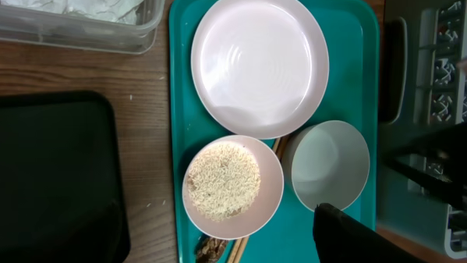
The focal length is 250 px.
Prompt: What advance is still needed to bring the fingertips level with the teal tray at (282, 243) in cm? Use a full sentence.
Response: To be level with the teal tray, the gripper must still advance 17.8cm.

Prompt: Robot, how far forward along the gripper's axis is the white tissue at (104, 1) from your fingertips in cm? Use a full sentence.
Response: The approach depth from the fingertips to the white tissue is about 20.4cm.

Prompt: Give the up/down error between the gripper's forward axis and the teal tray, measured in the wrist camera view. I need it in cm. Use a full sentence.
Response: The vertical component of the teal tray's offset from the gripper axis, in the wrist image, is 24.1cm down.

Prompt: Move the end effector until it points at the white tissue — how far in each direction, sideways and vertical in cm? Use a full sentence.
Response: The lateral and vertical move bringing the gripper in line with the white tissue is 11.2cm left and 7.1cm up.

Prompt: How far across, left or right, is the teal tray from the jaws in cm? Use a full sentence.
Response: The arm's lateral step to align the jaws with the teal tray is 9.3cm right.

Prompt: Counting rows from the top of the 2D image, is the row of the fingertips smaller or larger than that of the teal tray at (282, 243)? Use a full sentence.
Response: The row number is smaller for the fingertips.

